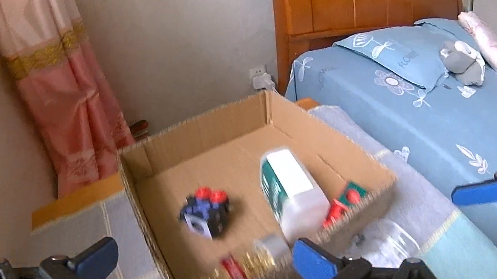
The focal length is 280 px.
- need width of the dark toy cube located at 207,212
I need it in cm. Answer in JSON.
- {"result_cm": 5.0}
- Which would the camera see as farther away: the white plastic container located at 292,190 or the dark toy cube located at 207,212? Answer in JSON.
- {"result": "dark toy cube"}
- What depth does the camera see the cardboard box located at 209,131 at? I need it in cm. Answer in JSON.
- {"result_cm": 41.1}
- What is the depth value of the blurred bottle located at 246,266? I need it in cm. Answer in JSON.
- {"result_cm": 23.2}
